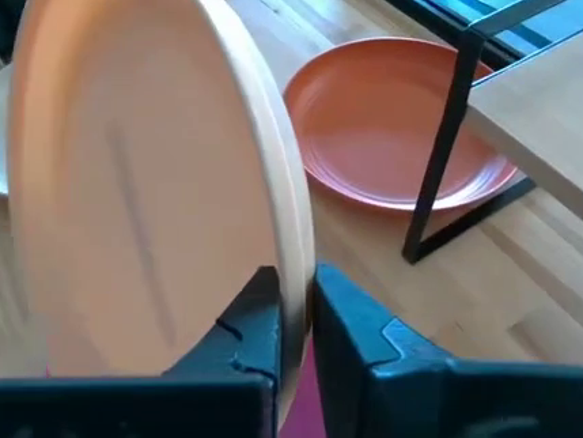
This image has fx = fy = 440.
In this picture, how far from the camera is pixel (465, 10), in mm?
Roughly 502 millimetres.
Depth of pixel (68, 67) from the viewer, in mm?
Roughly 167 millimetres.
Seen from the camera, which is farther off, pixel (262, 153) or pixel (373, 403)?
Pixel (262, 153).
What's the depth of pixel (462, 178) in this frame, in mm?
Roughly 364 millimetres.
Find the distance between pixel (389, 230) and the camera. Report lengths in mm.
Roughly 347 millimetres.
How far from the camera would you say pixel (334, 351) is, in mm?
Roughly 83 millimetres.
